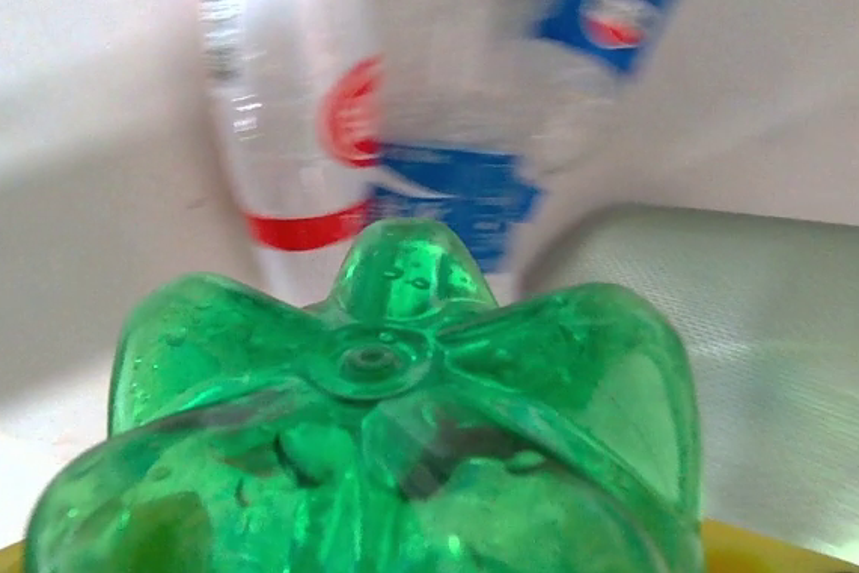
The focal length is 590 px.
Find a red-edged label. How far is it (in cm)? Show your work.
Location: (348, 107)
Edges: (346, 164), (350, 69)
Size in the image = √((350 - 346)² + (164 - 69)²) = 95 px
Physical size ≈ 3.0 cm
Distance from the camera = focal length · physical size / size in the image = 590 · 3.0 / 95 = 18.6 cm
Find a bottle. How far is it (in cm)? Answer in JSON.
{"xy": [305, 205], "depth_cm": 19.7}
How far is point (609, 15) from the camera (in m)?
0.236
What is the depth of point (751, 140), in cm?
40.9
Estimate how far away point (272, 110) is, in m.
0.186
